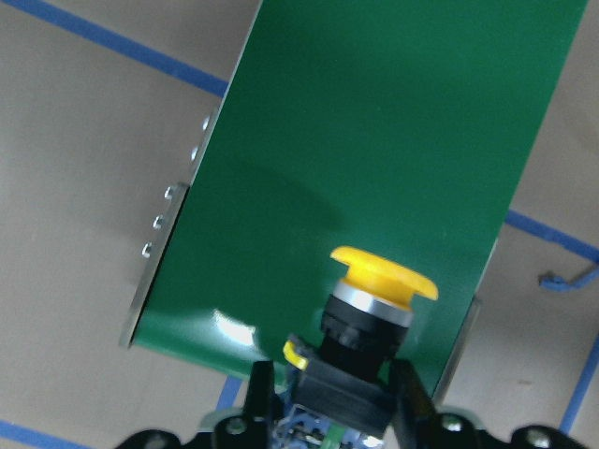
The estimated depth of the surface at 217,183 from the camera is 0.197m.
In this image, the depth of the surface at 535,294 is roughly 0.304m.
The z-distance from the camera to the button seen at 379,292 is 0.140m.
